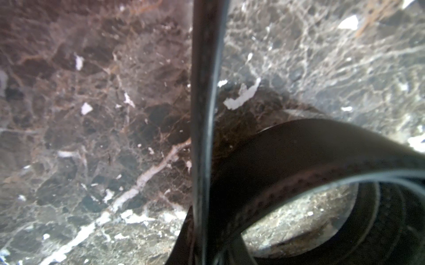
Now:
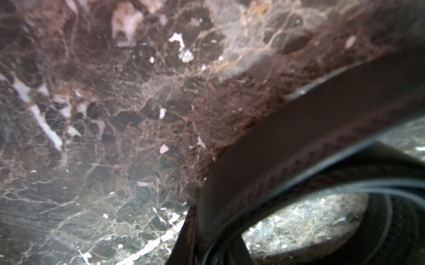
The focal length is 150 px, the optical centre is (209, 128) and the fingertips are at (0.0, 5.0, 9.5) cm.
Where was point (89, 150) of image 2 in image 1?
out of view
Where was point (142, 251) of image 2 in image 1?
[75, 240]
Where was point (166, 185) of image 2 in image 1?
[94, 154]
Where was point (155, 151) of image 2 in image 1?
[75, 111]
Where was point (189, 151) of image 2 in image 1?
[117, 112]
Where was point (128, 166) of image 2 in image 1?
[44, 130]
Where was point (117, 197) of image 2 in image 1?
[34, 172]
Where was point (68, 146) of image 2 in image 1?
out of view
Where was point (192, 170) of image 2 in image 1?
[123, 135]
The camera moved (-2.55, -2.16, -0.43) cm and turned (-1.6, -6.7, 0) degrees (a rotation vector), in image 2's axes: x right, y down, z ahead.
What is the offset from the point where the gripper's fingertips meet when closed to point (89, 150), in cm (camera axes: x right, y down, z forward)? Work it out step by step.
In image 1: out of view, so can't triangulate
Depth ≈ 8.5 cm
Right of the camera = (x - centre x) * depth / focal length = (89 - 209) * 8.5 / 150 = -6.8 cm
Down from the camera = (y - centre y) * depth / focal length = (150 - 128) * 8.5 / 150 = 1.2 cm
Offset = (right, down, depth) - fingertips = (-6.8, 1.2, 8.5) - (0.0, 5.0, 9.5) = (-6.8, -3.8, -1.0) cm
Is that point where the fingertips would close? no
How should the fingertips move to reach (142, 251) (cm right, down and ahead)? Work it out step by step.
In image 1: (75, 240)
Lens distortion: small
Without the rotation = (75, 240) rotated by (1.6, 6.7, 0) degrees = (106, 224)
Shift in x = 106 - 142 = -36 px
Pixels from centre = 106 - 209 = -103 px
Depth = (focal length * move right - pixels from centre * move ahead) / shift = (150 * (-2.55) - (-103) * (-0.43)) / (-36) = (-382.5 - 44.29) / (-36) = -426.79 / (-36) = 11.9 cm
Right of the camera ≈ -5.2 cm
Down from the camera ≈ 9.2 cm
Offset = (right, down, depth) - fingertips = (-5.2, 9.2, 11.9) - (0.0, 5.0, 9.5) = (-5.2, 4.2, 2.4) cm
Is that point where the fingertips would close? no
